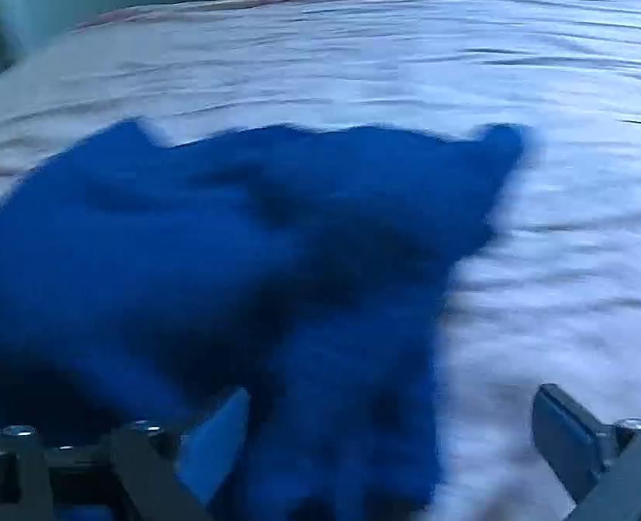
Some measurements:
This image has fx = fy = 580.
In camera coordinates, the spot at (443,195) has a depth of 18 cm.
Comparing the spot at (501,12) and the spot at (100,301), the smaller distance from the camera belongs to the spot at (100,301).
Comparing the spot at (118,142) and the spot at (298,51), the smaller distance from the camera belongs to the spot at (118,142).
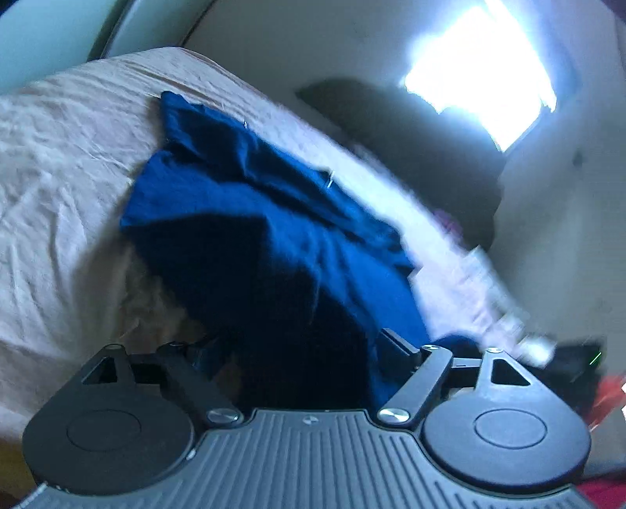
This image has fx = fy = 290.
In camera coordinates, the spot at (331,67) has a depth of 139 cm.
Comparing the spot at (426,286) and the spot at (408,192), the smaller distance from the camera belongs to the spot at (426,286).
Comparing the spot at (67,310) and the spot at (451,372), the smaller distance from the camera belongs to the spot at (451,372).
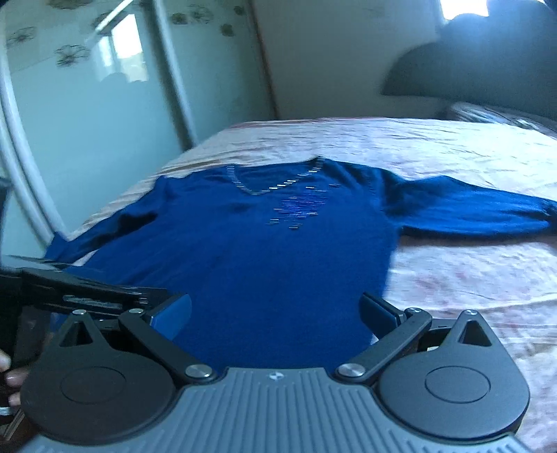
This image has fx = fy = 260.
In camera coordinates, the spot at (180,232) has a depth of 34 cm.
Comparing the spot at (116,338) and the spot at (349,233), the smaller distance from the camera belongs to the spot at (116,338).
Comparing the spot at (421,30) and the spot at (333,267), the smaller distance from the camera belongs to the spot at (333,267).
